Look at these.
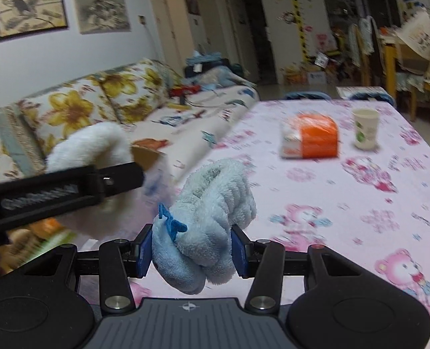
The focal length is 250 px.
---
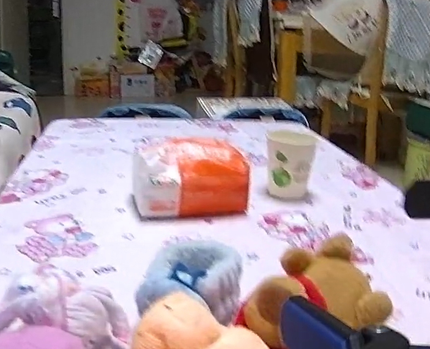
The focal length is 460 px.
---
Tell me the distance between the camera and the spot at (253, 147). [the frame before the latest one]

52.1cm, roughly.

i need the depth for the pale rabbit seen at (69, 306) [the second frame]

Its depth is about 23.9cm.

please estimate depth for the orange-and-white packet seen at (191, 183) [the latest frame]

Maybe 45.2cm.

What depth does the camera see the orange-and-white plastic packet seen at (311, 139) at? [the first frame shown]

The camera is 41.0cm from the orange-and-white plastic packet seen at (311, 139).

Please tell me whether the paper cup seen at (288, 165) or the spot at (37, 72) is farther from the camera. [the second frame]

It would be the spot at (37, 72).

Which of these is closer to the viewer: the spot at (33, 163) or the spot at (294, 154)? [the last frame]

the spot at (294, 154)

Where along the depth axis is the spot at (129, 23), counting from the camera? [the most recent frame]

The camera is 377.0cm from the spot at (129, 23).

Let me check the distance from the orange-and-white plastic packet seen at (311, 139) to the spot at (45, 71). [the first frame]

It's about 126.6cm.

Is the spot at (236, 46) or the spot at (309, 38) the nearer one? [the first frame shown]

That's the spot at (309, 38).

